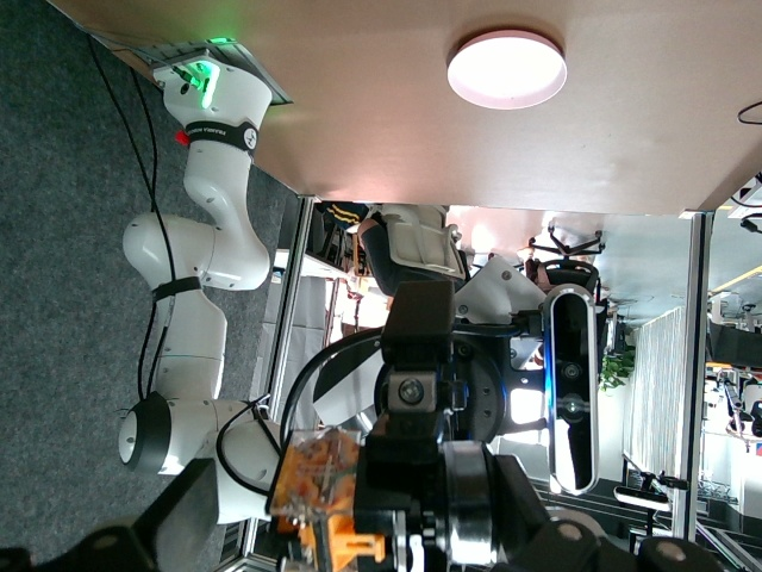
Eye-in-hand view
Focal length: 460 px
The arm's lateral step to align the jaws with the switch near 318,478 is 0.4 inches to the left.
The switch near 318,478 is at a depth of 5.9 inches.
